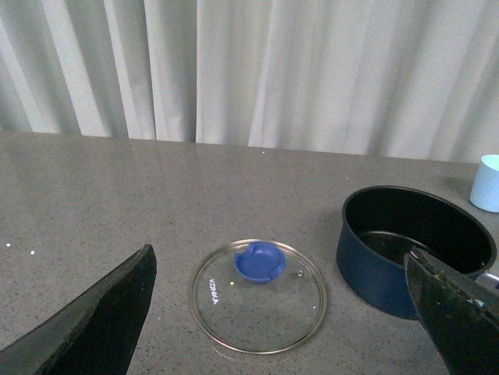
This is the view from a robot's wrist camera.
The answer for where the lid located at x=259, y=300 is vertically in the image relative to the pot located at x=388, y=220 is down.
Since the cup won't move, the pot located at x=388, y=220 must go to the right in the image to meet it.
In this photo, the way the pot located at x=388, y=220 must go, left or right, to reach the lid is left.
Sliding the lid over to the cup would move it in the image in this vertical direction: up.
